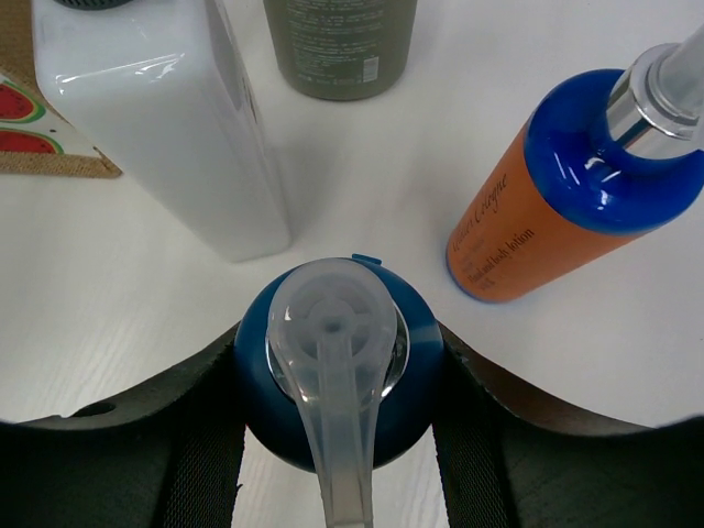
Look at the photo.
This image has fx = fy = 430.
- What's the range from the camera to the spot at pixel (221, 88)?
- 0.124 meters
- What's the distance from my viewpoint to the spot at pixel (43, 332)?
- 0.251 meters
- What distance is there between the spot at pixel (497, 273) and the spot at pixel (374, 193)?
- 0.102 meters
